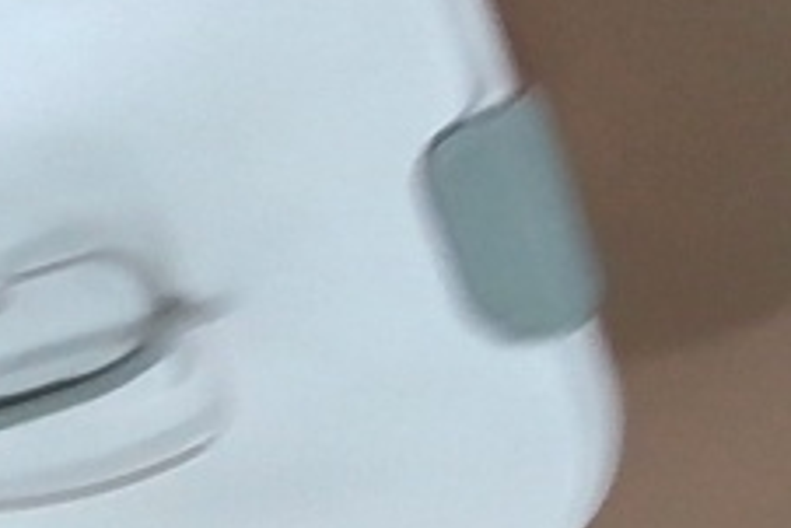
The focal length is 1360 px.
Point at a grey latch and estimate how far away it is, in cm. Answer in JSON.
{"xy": [498, 180], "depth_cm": 35.3}
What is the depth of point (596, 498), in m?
0.405
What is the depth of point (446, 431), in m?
0.396
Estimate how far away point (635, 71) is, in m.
0.495
